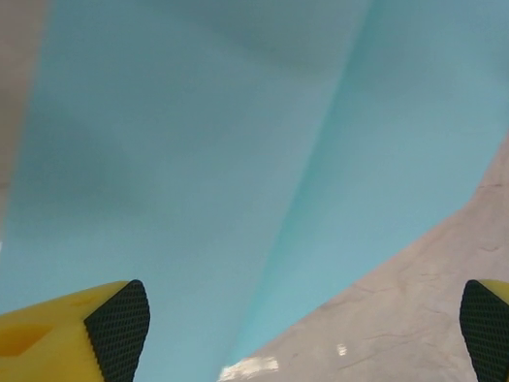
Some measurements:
Question: Need the vertical delta between the gripper's pointing axis and the thin turquoise paper sheet at (268,101) in end-effector coordinates. In centimetres, please.
Answer: 3.0 cm up.

Question: what sideways move puts the gripper in line with the thin turquoise paper sheet at (268,101)? In centimetres, please.
Answer: About 1.2 cm to the left, I think.

Question: How much approach distance remains between the fingertips and the thin turquoise paper sheet at (268,101)? In centimetres, please.
Answer: 6.3 cm forward.

